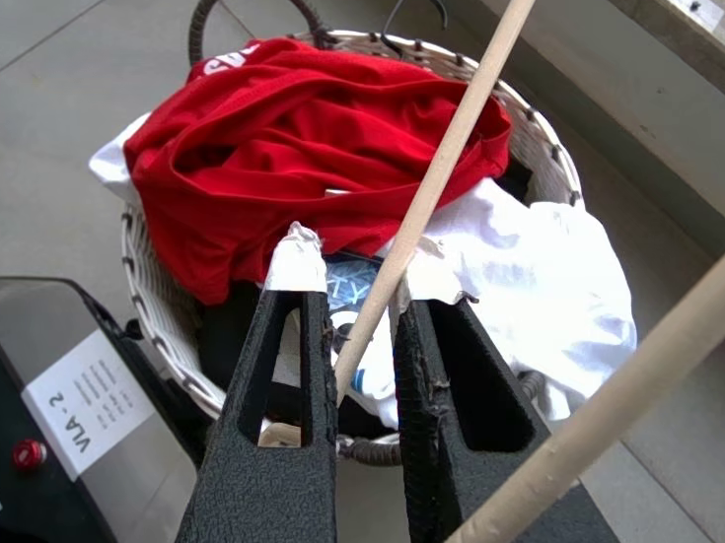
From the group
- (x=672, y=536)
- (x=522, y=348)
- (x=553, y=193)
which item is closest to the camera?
(x=522, y=348)

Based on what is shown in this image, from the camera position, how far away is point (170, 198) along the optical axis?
0.449 m

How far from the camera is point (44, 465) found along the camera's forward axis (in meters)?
0.557

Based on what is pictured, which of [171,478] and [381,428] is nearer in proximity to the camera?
[381,428]

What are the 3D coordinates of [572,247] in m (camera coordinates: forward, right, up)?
(0.461, 0.144, 0.017)

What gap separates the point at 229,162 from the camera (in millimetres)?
452

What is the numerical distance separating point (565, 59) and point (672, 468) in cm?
50.0

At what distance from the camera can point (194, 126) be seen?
1.392 feet

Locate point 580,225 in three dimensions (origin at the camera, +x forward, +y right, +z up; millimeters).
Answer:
(470, 153, 33)

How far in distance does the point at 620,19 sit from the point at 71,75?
2.653 feet

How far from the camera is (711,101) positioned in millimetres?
665

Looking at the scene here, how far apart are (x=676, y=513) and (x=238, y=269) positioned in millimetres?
579

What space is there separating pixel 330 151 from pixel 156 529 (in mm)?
348

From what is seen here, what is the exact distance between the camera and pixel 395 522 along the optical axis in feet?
2.472

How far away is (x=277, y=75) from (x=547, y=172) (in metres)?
0.229

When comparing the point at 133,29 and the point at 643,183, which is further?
the point at 133,29

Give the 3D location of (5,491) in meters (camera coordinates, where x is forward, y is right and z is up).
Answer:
(0.557, -0.327, -0.202)

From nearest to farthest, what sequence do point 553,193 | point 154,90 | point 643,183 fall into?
point 553,193 < point 643,183 < point 154,90

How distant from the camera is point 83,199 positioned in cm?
93.3

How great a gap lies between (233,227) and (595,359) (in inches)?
10.34

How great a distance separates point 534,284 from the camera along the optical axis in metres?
0.454

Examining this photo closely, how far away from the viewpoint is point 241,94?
450mm

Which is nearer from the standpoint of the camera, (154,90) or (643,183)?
(643,183)
